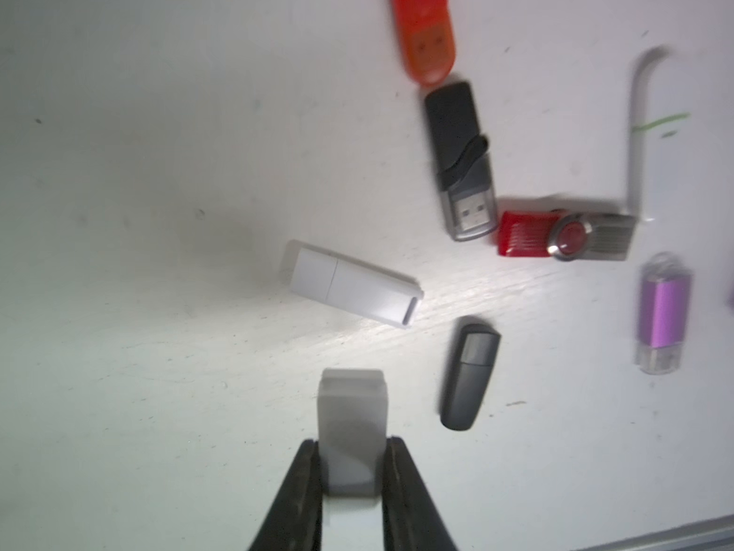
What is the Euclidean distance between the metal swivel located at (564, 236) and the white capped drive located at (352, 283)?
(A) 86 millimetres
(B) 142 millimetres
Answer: (A)
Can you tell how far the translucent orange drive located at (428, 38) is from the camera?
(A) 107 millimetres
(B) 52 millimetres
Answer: (A)
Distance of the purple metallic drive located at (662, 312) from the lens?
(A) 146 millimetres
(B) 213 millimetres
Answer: (A)
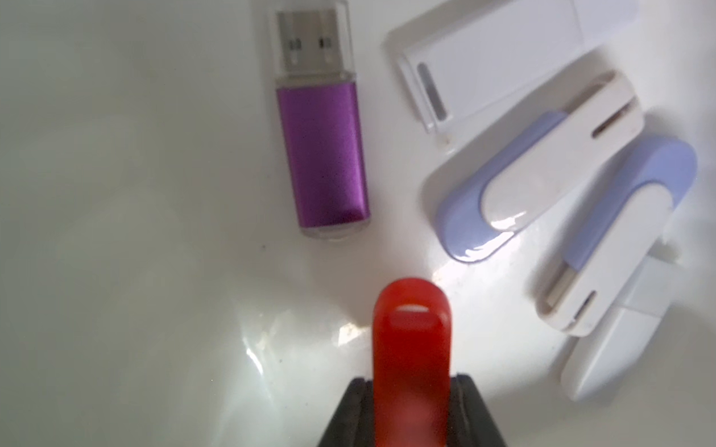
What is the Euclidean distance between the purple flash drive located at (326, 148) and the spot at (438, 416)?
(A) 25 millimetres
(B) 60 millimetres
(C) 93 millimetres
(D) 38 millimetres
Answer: (B)
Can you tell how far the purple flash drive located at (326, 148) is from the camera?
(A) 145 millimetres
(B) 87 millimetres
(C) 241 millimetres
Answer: (B)
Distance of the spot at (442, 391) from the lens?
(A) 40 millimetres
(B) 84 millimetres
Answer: (B)
